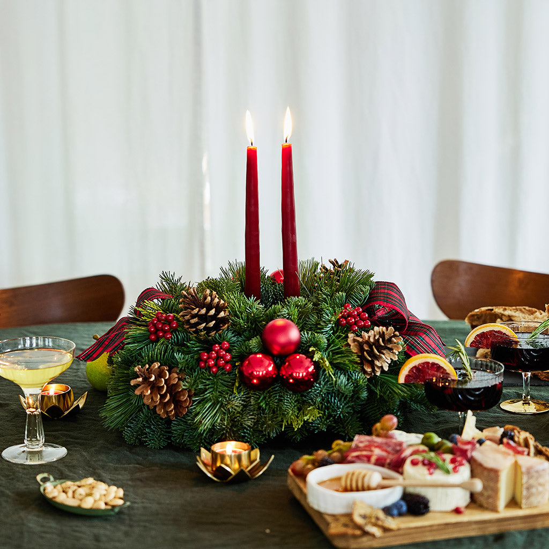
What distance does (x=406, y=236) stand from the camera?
125 inches

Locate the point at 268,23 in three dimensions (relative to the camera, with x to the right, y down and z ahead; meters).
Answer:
(-0.03, -1.18, 3.05)

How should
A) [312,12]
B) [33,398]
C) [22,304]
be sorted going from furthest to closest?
[312,12] → [22,304] → [33,398]

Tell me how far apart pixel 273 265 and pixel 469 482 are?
2.51 metres

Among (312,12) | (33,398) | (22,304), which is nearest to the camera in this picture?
(33,398)

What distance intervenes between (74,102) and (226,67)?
2.40 feet

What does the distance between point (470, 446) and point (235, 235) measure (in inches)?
99.6

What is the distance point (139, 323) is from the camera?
0.98 meters

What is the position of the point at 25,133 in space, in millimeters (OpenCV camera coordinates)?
(-1166, -659, 3049)

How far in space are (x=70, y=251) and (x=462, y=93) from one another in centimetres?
202

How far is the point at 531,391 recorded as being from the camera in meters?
1.17

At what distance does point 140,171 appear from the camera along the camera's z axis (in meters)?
3.12

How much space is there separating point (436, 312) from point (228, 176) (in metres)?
1.23

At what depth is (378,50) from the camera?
306cm

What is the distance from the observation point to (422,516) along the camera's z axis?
2.23 feet

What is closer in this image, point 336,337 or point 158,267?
point 336,337

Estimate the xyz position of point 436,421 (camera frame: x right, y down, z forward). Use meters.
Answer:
(0.25, 0.23, 1.01)

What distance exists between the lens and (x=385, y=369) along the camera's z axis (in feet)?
2.99

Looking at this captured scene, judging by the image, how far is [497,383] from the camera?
884 millimetres

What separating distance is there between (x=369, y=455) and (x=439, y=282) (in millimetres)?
1559

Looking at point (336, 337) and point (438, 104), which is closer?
point (336, 337)

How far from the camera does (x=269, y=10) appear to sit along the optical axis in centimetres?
303

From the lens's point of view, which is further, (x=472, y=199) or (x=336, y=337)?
(x=472, y=199)
